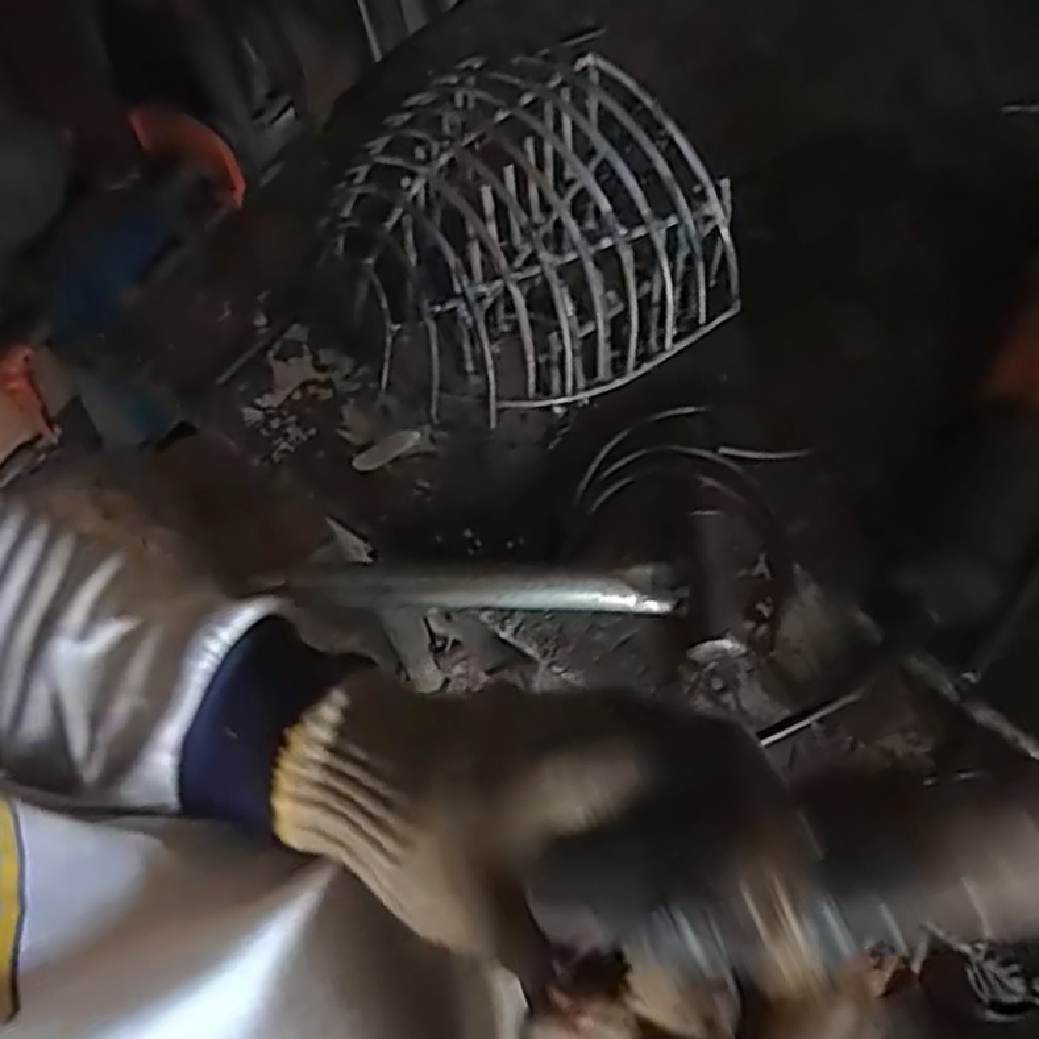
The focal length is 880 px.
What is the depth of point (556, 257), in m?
0.435
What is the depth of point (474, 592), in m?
0.435
